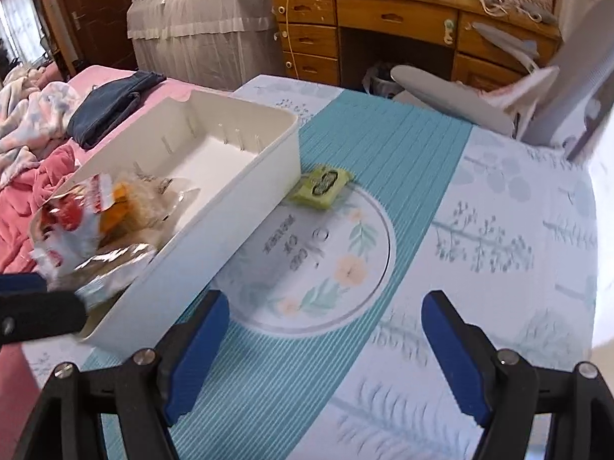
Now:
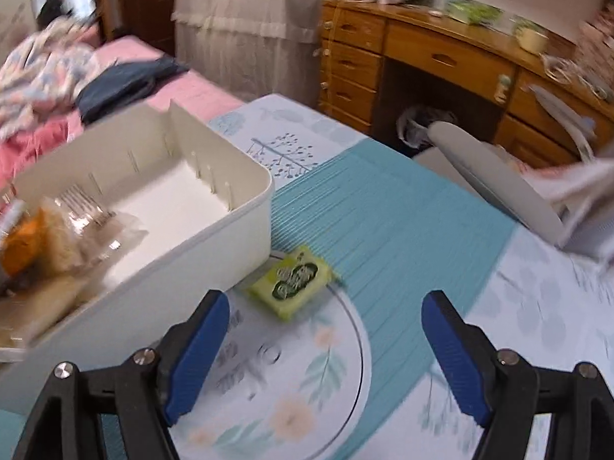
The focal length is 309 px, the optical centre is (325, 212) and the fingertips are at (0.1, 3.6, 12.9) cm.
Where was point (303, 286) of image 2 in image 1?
[332, 184]
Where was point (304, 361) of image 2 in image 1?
[346, 232]
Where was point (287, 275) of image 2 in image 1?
[319, 181]
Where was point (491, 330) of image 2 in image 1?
[470, 192]
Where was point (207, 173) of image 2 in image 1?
[235, 136]
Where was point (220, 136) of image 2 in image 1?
[245, 101]
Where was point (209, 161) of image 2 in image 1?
[237, 125]
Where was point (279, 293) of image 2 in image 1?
[317, 192]
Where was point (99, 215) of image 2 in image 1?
[160, 183]
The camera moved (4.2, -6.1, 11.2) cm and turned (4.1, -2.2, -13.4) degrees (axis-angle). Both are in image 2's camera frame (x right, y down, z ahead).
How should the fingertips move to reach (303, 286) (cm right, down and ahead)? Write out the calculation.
In image 1: (332, 184)
Lens distortion: small
With the camera's turn undone = (332, 184) rotated by (-4.1, 2.2, 13.4) degrees = (347, 210)
Shift in y = 210 - 286 = -76 px
Pixels from centre = 210 - 212 = -2 px
Depth = (focal length × move down - pixels from centre × move ahead) / shift = (309 × (-6.1) - (-2) × 11.2) / (-76) = (-1884.9 - (-22.4)) / (-76) = -1862.5 / (-76) = 24.5 cm
Right of the camera ≈ -1.8 cm
Down from the camera ≈ 6.1 cm
From the fingertips = (right, down, depth) - fingertips = (-1.8, 6.1, 24.5) - (0.1, 3.6, 12.9) = (-1.9, 2.5, 11.6) cm
Would the fingertips close on that exact spot? no
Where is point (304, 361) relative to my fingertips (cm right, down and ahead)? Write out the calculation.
In image 1: (346, 232)
Lens distortion: too large to triangulate
Estimated depth ≈ 21.1 cm
Right of the camera ≈ -1.6 cm
Down from the camera ≈ 11.2 cm
From the fingertips = (right, down, depth) - fingertips = (-1.6, 11.2, 21.1) - (0.1, 3.6, 12.9) = (-1.7, 7.6, 8.2) cm
Would the fingertips close on that exact spot? no
